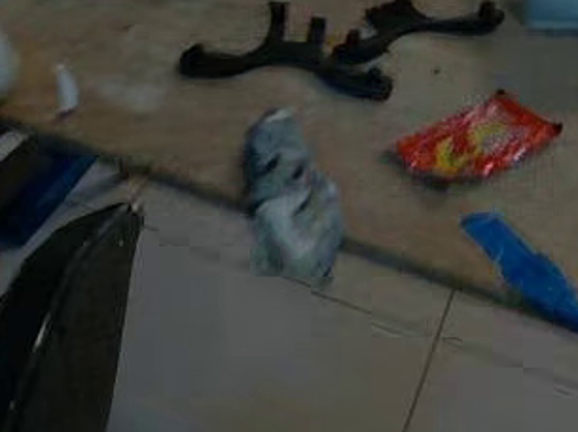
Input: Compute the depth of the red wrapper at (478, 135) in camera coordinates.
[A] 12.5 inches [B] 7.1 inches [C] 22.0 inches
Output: [A] 12.5 inches
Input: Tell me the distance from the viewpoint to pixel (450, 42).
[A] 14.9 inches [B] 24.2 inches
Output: [A] 14.9 inches
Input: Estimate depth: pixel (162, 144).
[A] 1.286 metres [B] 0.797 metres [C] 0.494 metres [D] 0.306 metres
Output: [D] 0.306 metres
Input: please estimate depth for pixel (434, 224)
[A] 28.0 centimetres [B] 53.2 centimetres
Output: [A] 28.0 centimetres
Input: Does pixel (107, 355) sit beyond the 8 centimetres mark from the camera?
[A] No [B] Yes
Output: [B] Yes
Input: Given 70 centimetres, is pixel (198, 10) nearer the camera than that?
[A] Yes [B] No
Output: [A] Yes
